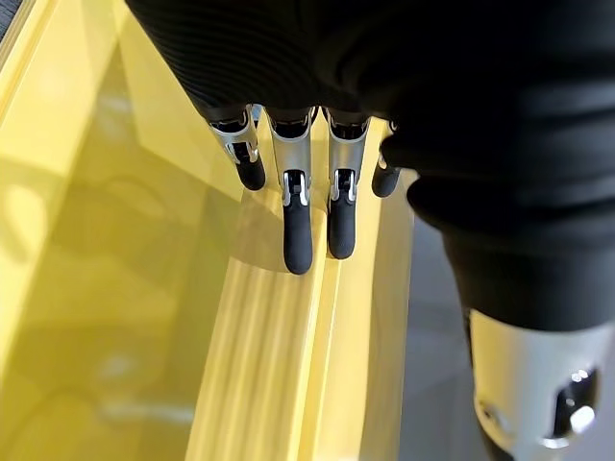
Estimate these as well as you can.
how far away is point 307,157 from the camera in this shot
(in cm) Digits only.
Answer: 12.9
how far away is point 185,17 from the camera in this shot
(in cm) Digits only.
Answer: 6.5
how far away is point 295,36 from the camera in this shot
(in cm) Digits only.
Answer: 6.0
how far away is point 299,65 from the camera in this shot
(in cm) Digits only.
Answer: 6.8
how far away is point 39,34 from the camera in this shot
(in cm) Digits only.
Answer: 23.4
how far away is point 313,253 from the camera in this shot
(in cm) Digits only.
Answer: 14.5
